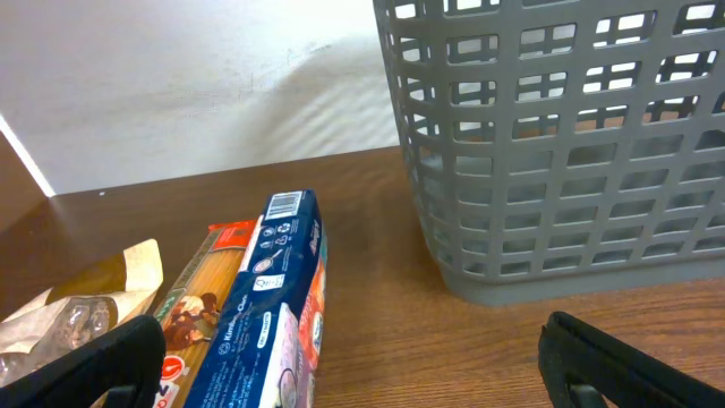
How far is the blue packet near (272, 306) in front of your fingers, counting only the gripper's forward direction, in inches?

4.5

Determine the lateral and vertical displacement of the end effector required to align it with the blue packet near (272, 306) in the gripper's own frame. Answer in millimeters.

left 59 and down 92

